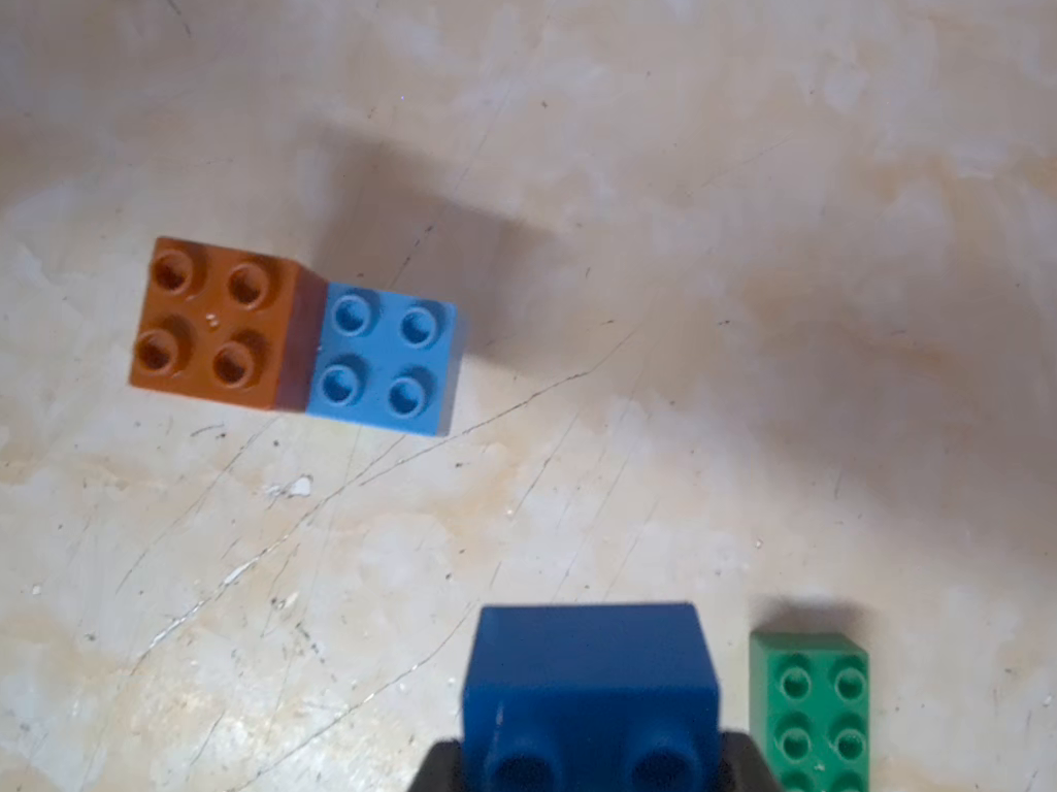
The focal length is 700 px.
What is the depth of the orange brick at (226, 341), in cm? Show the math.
Real size ~ 3.1 cm
Endpoints: (216, 400), (242, 251)
Size in the image = sqrt((242 - 216)**2 + (400 - 251)**2) = 151 px
Distance from the camera = focal length * real size / size in the image = 700 * 3.1 / 151 = 14.4 cm
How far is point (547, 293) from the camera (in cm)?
23.2
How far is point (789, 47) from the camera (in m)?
0.240
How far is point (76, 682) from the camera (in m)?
0.220
